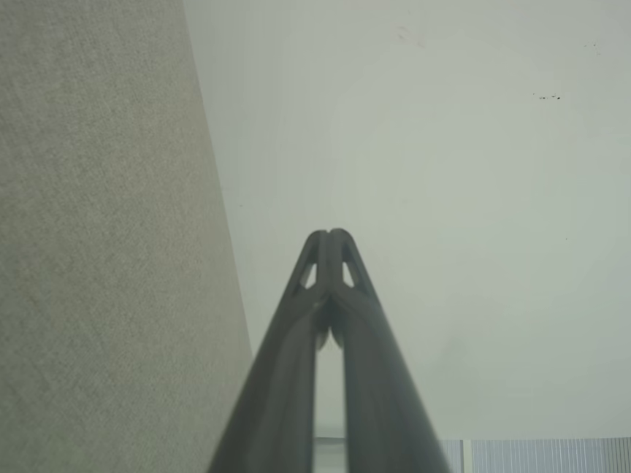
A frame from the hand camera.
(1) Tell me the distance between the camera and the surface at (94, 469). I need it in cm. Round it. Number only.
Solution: 22
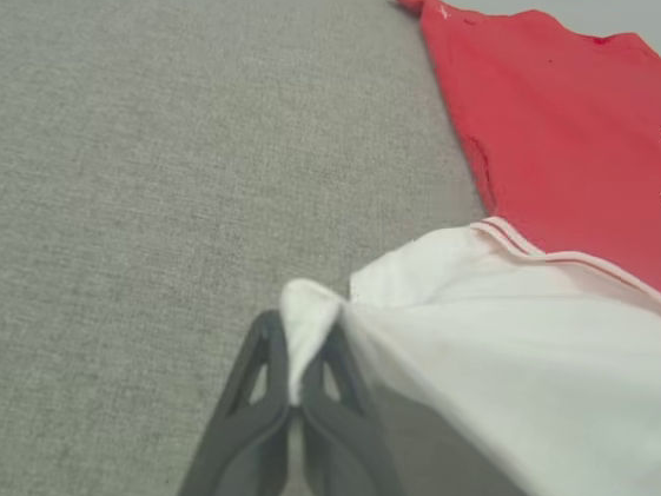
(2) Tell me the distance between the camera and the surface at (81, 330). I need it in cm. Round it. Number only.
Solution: 17
